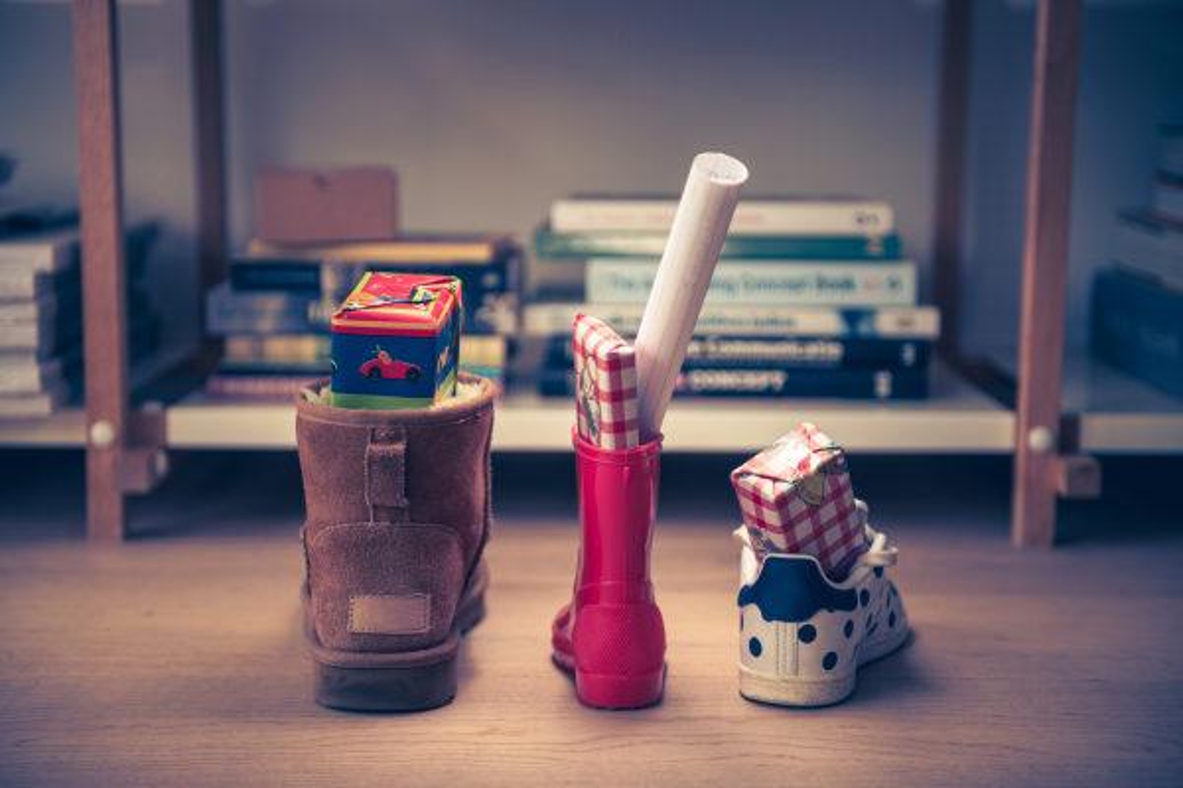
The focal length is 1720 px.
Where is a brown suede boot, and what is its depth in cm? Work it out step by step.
Location: (395, 546)
Endpoints: (379, 708), (403, 412)
Apparent size = √((403 − 379)² + (708 − 412)²) = 297 px
Real size ≈ 16.6 cm
Distance = focal length × real size / apparent size = 1720 × 16.6 / 297 = 96.1 cm
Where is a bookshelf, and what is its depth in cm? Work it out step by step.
Location: (681, 426)
Endpoints: (172, 426), (1012, 420)
Apparent size = √((1012 − 172)² + (426 − 420)²) = 840 px
Real size ≈ 61.9 cm
Distance = focal length × real size / apparent size = 1720 × 61.9 / 840 = 126.7 cm
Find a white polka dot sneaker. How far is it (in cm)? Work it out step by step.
Location: (815, 623)
Endpoints: (740, 674), (896, 554)
Apparent size = √((896 − 740)² + (674 − 554)²) = 197 px
Real size ≈ 11.1 cm
Distance = focal length × real size / apparent size = 1720 × 11.1 / 197 = 96.9 cm
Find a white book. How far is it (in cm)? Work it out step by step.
Location: (748, 320)
Endpoints: (523, 316), (937, 324)
Apparent size = √((937 − 523)² + (324 − 316)²) = 414 px
Real size ≈ 31.4 cm
Distance = focal length × real size / apparent size = 1720 × 31.4 / 414 = 130.5 cm
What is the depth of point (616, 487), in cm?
96.1
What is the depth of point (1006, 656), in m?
1.038
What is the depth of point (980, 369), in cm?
148.2
